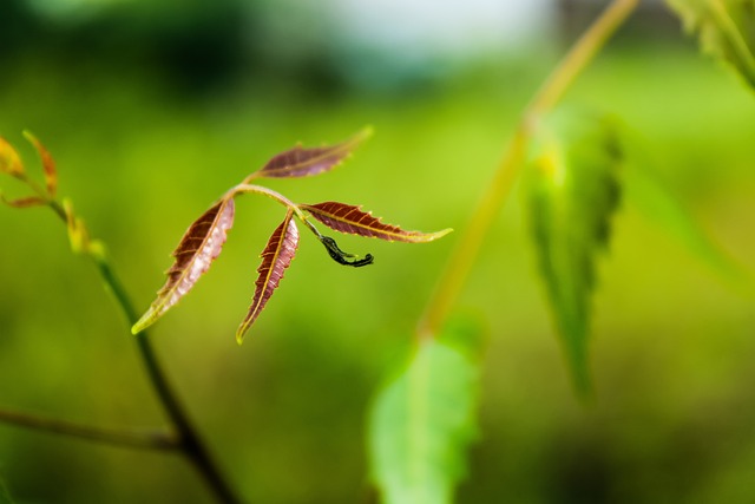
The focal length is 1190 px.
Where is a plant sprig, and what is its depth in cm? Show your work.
Location: (282, 237)
Edge pixels: (131, 329), (450, 230)
Apparent size = √((450 - 131)² + (329 - 230)²) = 334 px
Physical size ≈ 6.1 cm
Distance from the camera = focal length · physical size / apparent size = 1190 · 6.1 / 334 = 21.7 cm
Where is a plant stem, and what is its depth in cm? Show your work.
Location: (278, 200)
Edge pixels: (241, 183), (321, 235)
Apparent size = √((321 - 241)² + (235 - 183)²) = 95 px
Physical size ≈ 1.8 cm
Distance from the camera = focal length · physical size / apparent size = 1190 · 1.8 / 95 = 22.5 cm
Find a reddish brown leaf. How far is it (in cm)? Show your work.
Location: (365, 223)
Edge pixels: (300, 207), (446, 234)
Apparent size = √((446 - 300)² + (234 - 207)²) = 148 px
Physical size ≈ 2.7 cm
Distance from the camera = focal length · physical size / apparent size = 1190 · 2.7 / 148 = 21.7 cm
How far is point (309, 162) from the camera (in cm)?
25.4
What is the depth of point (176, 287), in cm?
21.6
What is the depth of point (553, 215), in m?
0.336
